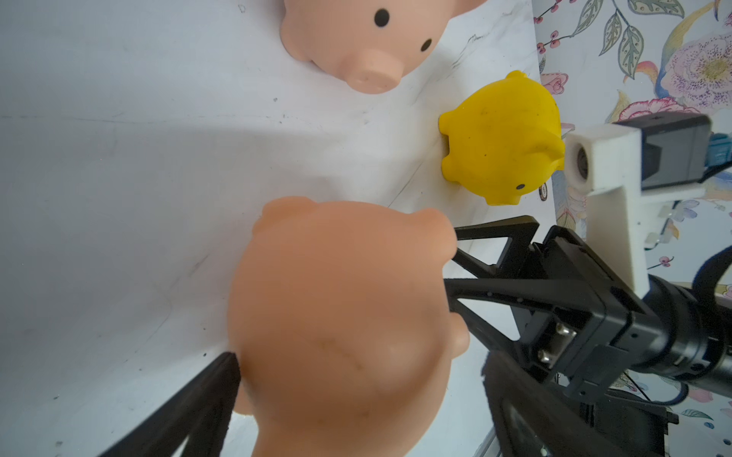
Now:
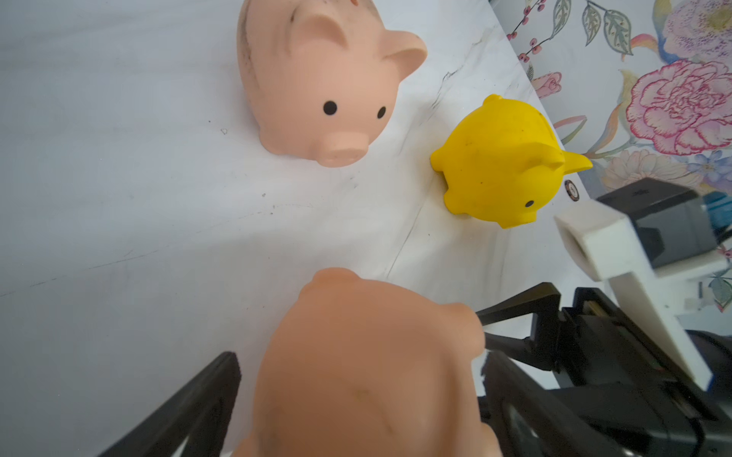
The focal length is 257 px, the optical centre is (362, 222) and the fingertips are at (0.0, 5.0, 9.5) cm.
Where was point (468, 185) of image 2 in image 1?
[471, 155]
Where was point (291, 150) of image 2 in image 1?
[319, 56]
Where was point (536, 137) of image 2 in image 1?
[547, 125]
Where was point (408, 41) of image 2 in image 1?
out of view
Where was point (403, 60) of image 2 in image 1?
out of view
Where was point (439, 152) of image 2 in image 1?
[449, 115]
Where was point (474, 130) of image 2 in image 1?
[492, 101]
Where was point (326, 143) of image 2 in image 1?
[363, 59]
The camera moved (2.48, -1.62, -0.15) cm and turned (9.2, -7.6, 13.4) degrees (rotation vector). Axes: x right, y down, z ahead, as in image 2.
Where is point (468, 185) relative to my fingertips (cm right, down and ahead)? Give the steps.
Same point in image 1: (471, 155)
Lens distortion: small
Corrected for the turn = (471, 155) rotated by (-9.2, 7.6, -13.4) degrees = (494, 167)
Disparity in x = 494 - 468 = 26 px
Pixels from centre = 494 - 362 = 132 px
Depth = (focal length · move right - pixels from centre · move ahead) / disparity = (257 · 2.48 - 132 · (-0.15)) / 26 = (637.36 - (-19.8)) / 26 = 657.16 / 26 = 25.3 cm
Right of the camera ≈ 10.4 cm
Down from the camera ≈ -3.4 cm
Offset = (right, down, depth) - fingertips = (10.4, -3.4, 25.3) - (0.0, 5.0, 9.5) = (10.4, -8.4, 15.8) cm
If I closed now, would that point be between the fingertips? no
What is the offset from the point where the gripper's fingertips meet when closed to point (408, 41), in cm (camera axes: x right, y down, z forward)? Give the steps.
Same point in image 1: out of view, so can't triangulate
Depth by eye ≈ 14.2 cm
Right of the camera ≈ 2.5 cm
Down from the camera ≈ -9.4 cm
Offset = (right, down, depth) - fingertips = (2.5, -9.4, 14.2) - (0.0, 5.0, 9.5) = (2.5, -14.4, 4.7) cm
If I closed now, would that point be between the fingertips? no
